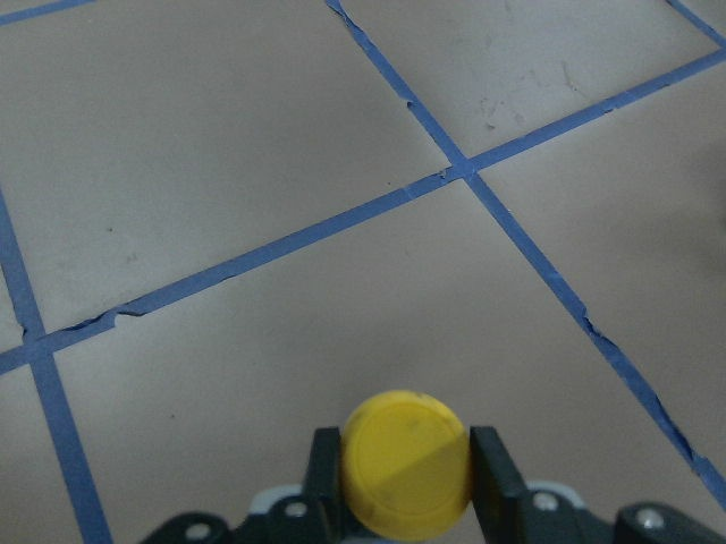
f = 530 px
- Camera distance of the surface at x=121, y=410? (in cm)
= 23.2
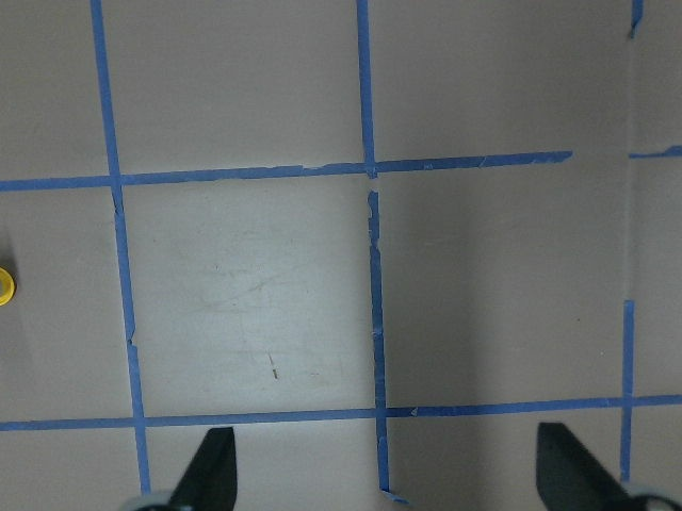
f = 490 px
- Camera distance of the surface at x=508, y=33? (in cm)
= 44.5
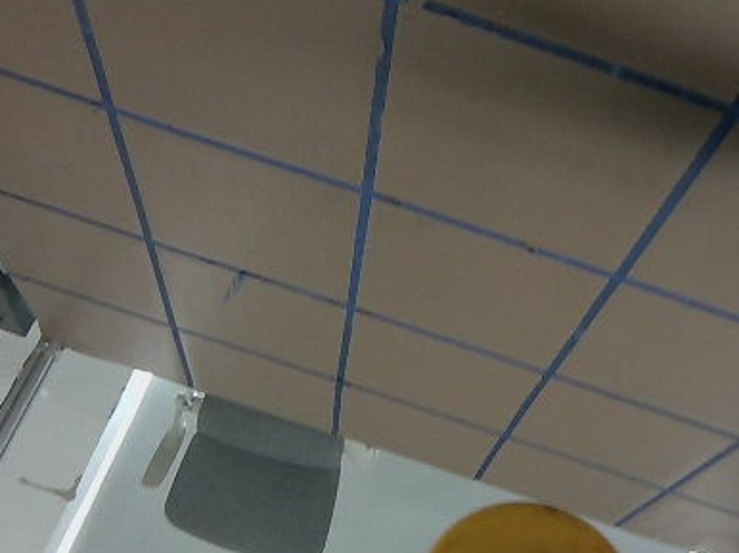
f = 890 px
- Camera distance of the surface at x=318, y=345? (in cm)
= 114.5
